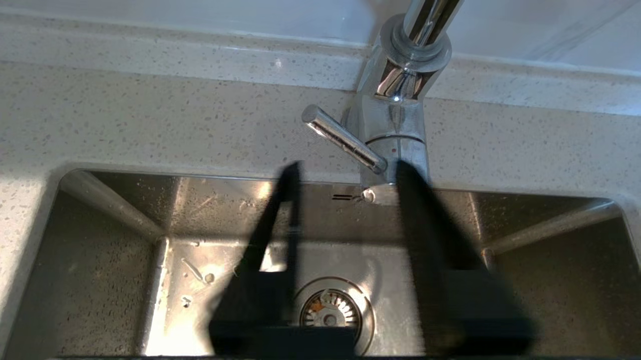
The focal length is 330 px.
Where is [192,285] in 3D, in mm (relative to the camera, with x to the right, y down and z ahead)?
(-163, 128, 418)

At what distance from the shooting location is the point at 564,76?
0.31m

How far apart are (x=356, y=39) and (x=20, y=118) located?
12.24 inches

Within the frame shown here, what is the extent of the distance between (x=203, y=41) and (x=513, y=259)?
42.5 cm

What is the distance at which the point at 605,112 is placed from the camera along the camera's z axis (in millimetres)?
350

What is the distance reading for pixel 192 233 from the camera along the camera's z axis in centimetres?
42.8

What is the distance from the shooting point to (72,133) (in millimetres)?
290

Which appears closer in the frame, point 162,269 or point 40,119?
point 40,119

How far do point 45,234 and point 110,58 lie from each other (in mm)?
168

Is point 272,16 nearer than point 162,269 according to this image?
Yes

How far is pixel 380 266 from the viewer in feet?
1.51

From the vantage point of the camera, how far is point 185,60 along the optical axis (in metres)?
0.31

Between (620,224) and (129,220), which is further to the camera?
(129,220)

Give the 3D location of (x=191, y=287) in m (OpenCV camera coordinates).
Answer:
(-0.165, 0.131, 0.417)

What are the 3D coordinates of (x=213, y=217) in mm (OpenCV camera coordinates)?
(-121, 36, 372)

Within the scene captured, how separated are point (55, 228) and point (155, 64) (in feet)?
0.57

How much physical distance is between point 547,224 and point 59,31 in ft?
1.68

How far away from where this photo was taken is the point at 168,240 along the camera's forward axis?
16.87 inches

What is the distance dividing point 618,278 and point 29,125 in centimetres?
54.6

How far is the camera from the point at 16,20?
0.906ft

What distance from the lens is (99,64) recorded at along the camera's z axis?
31.3 centimetres
